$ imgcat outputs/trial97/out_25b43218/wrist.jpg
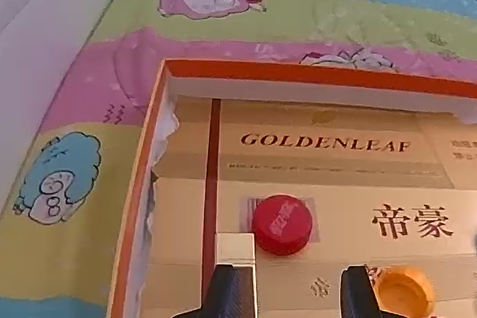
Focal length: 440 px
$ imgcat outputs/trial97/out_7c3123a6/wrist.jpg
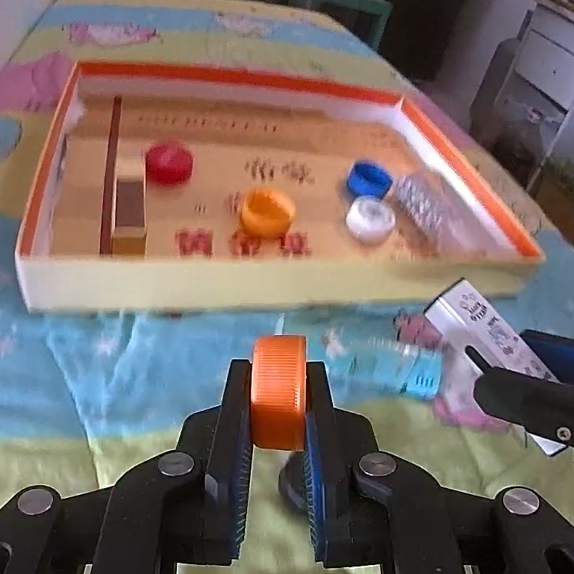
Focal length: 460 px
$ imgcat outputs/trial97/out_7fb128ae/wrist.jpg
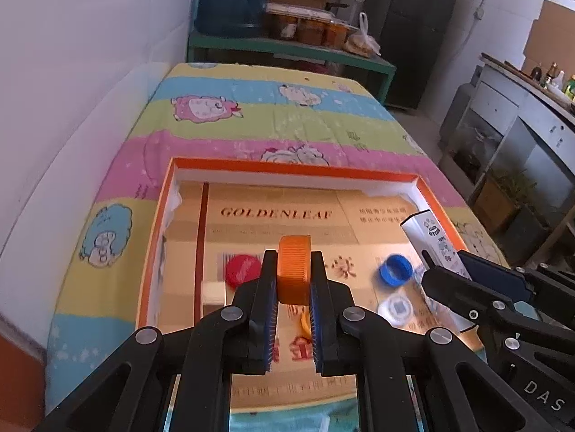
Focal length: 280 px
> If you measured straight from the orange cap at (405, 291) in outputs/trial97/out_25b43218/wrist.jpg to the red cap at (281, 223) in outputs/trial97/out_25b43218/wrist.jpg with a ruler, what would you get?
Roughly 6.9 cm.
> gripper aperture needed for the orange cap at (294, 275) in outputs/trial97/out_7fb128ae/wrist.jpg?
Probably around 1.3 cm.
